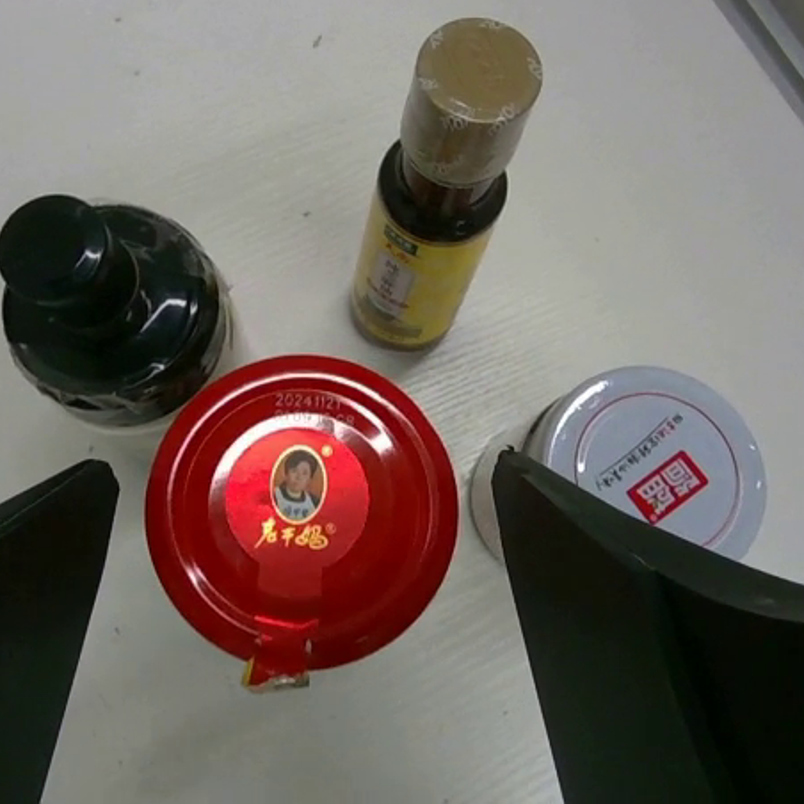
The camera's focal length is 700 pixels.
Question: Would a 6.5cm advance of the TCP along its approach vector fall short of the white-lidded jar at (639,434)? Return a boolean.
Answer: false

Question: remaining TCP advance to the dark black-capped bottle at (118,322), in centimeters?
Answer: about 4.0cm

Question: What side-to-side motion aligns the claw with the white-lidded jar at (639,434), in centimeters?
Answer: right: 9.1cm

Question: Let me know the depth of the red lid. Give it in centimeters.
Answer: about 14.5cm

Question: lateral delta fingertips to the dark black-capped bottle at (118,322)
Give it in centimeters.
Answer: left: 4.5cm

